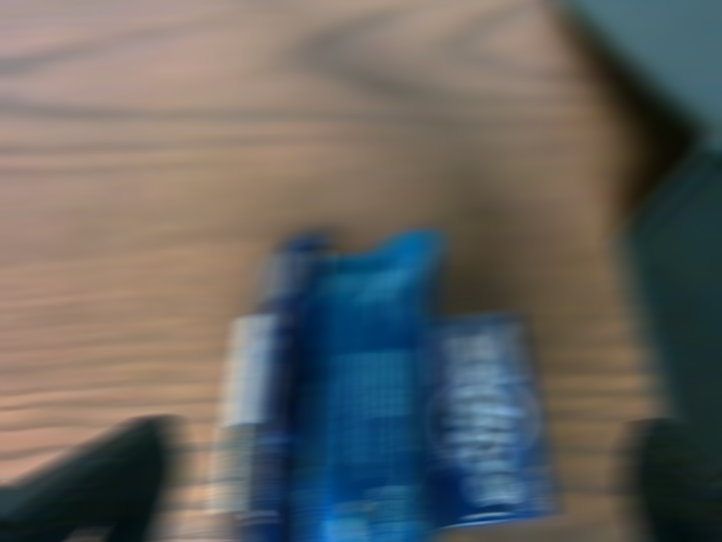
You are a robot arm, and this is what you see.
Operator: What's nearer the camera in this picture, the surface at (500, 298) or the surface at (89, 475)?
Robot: The surface at (89, 475).
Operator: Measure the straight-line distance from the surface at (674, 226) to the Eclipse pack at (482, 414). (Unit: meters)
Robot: 0.103 m.
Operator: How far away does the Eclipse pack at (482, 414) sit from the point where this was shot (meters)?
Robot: 0.181 m.
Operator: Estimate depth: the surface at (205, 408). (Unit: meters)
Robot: 0.216 m.
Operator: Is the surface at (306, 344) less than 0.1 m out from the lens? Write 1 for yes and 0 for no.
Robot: 0
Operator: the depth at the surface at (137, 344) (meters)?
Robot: 0.229 m.
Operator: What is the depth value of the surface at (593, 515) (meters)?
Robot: 0.186 m.
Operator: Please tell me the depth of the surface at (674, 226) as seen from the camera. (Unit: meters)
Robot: 0.178 m.
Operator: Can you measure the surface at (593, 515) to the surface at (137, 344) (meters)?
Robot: 0.208 m.
